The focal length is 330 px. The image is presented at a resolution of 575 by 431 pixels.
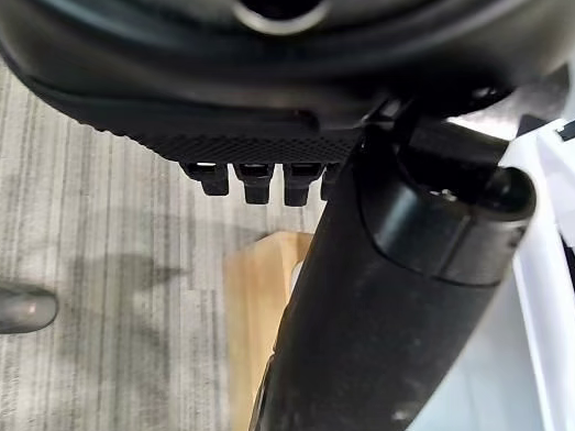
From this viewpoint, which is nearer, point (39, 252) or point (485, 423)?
point (485, 423)

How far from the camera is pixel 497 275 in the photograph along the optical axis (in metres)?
0.064

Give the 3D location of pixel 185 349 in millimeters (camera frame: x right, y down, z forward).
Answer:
(-171, 220, 539)

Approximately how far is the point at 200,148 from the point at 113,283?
1.706 ft

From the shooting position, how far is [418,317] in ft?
0.216

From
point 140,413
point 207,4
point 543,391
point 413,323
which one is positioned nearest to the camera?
point 207,4

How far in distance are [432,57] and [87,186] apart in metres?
0.605

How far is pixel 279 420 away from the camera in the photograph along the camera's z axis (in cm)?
8.5

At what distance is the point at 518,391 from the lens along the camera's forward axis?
217 millimetres

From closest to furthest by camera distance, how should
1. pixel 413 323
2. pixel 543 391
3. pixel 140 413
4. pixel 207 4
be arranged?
pixel 207 4, pixel 413 323, pixel 543 391, pixel 140 413

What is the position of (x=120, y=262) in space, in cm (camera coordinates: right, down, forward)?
(-27.3, 7.5, 53.1)

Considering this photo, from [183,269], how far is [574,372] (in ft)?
1.704

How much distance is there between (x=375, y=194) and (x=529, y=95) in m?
0.028

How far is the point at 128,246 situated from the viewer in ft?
1.781

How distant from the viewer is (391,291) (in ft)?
0.212

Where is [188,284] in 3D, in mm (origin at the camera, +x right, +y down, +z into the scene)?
(-175, 120, 574)

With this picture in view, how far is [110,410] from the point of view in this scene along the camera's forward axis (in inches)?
18.24

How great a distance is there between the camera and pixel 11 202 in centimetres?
48.4

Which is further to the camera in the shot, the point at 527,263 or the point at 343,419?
the point at 527,263

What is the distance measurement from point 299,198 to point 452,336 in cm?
10.0

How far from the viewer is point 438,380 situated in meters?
0.075

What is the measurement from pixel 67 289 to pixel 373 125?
56.0 centimetres
